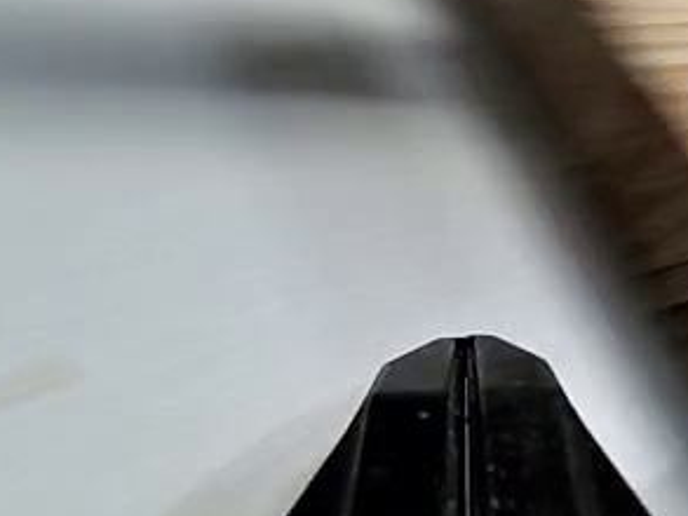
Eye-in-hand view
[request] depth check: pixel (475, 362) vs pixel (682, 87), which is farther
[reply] Pixel (682, 87), it's more distant.
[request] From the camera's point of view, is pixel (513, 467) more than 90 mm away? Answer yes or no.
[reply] no
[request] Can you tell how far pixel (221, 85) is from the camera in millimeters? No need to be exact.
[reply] Its depth is about 135 mm.
